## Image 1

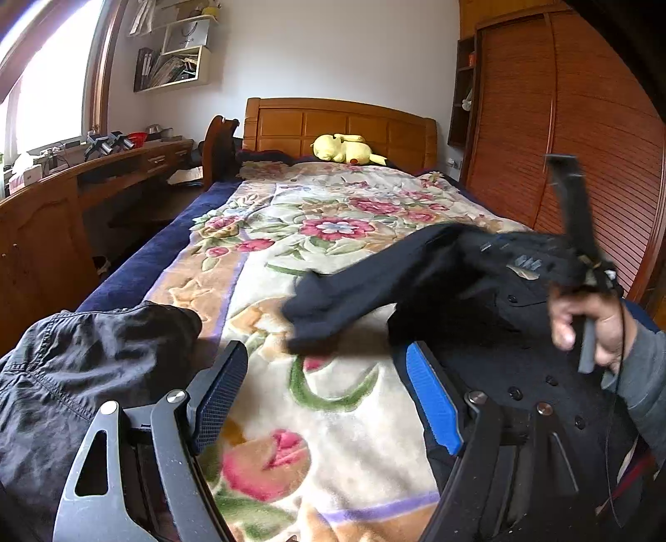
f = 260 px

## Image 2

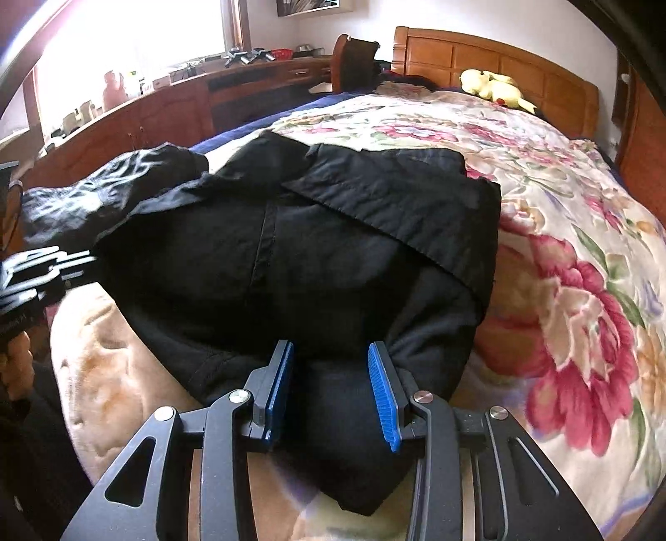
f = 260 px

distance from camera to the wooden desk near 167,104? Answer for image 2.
712 millimeters
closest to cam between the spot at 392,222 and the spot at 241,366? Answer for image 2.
the spot at 241,366
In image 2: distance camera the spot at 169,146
317 millimeters
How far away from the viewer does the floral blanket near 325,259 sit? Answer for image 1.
515 millimeters
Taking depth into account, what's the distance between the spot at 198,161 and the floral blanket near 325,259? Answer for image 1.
1336 millimeters
